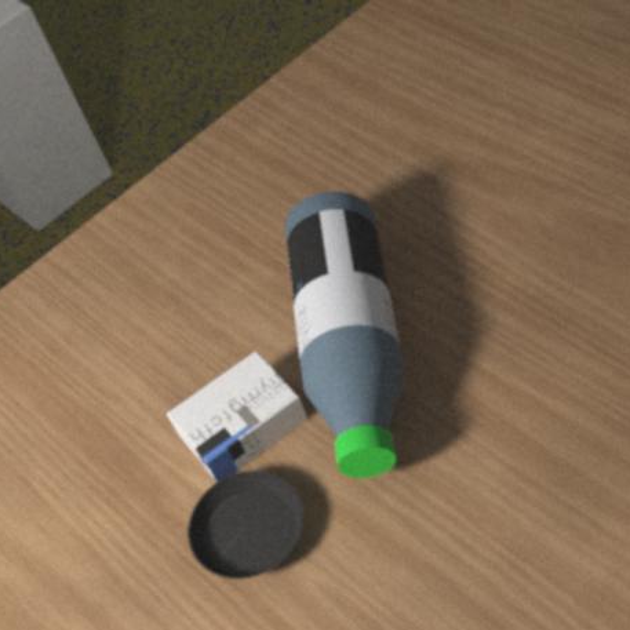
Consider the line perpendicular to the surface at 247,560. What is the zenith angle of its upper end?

Approximately 0 degrees.

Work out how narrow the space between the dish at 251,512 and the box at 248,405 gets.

Approximately 0.5 centimeters.

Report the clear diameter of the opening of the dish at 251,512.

Approximately 5.9 centimeters.

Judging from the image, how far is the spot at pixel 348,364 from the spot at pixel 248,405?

Approximately 6.5 centimeters.

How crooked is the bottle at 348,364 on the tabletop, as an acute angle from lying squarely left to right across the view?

Approximately 84 degrees.

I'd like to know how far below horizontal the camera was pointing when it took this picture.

Approximately 51 degrees.

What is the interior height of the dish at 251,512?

Approximately 0.9 centimeters.

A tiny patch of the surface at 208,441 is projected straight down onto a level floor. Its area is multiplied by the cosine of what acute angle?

Approximately 0 degrees.

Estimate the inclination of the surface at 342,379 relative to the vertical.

Approximately 64 degrees.

